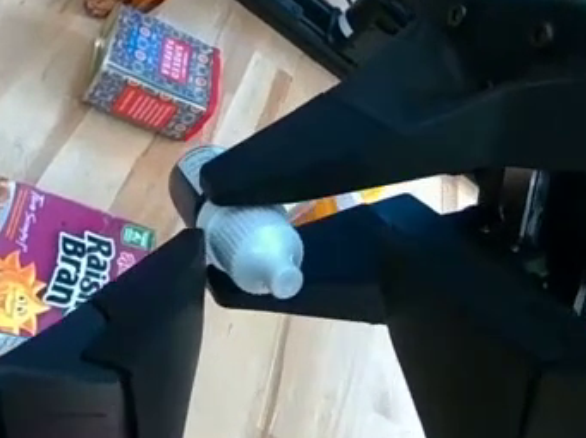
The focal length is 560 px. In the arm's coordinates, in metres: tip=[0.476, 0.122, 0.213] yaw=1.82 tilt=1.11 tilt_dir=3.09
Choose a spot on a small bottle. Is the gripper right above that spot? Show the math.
Small bottle: at (251, 239)
Where the gripper would land: (306, 257)
Offset right in the image ≈ -0.014 m
Offset up in the image ≈ -0.002 m
Image right, in the arm's axes = (cos(yaw), sin(yaw)) = (cos(1.82), sin(1.82)) = (-0.247, 0.969)
Image up, in the arm's axes = (-sin(yaw), cos(yaw)) = (-0.969, -0.247)
Move = offset right × image right + offset up × image up = -0.014 × (-0.247, 0.969) + (-0.002) × (-0.969, -0.247) = (0.005, -0.013) m
Target = tip + move = (0.476, 0.122) + (0.005, -0.013) = (0.481, 0.109) m
Length of the move = √(0.005² + (-0.013)²) = 0.014 m
Lined up (within 0.02 m)? 0.014 < 0.02, so yes
